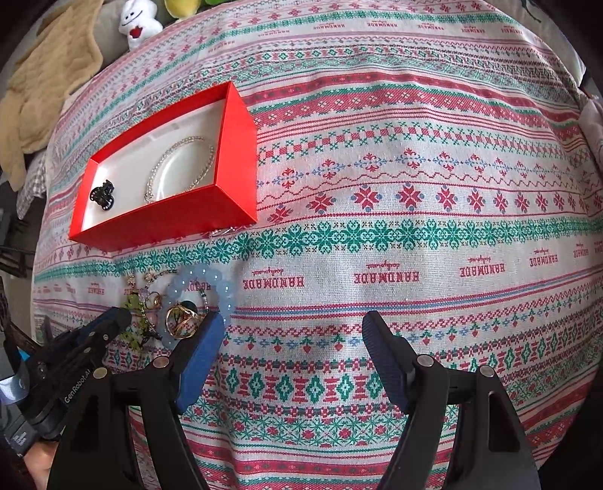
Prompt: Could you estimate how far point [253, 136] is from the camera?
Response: roughly 17.7 centimeters

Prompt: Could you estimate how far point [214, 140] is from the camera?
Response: roughly 14.3 centimeters

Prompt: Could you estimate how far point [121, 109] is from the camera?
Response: roughly 23.9 centimeters

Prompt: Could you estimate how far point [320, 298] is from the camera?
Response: roughly 14.5 centimeters

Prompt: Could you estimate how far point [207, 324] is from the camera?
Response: roughly 9.8 centimeters

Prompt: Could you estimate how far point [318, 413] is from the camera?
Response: roughly 12.0 centimeters

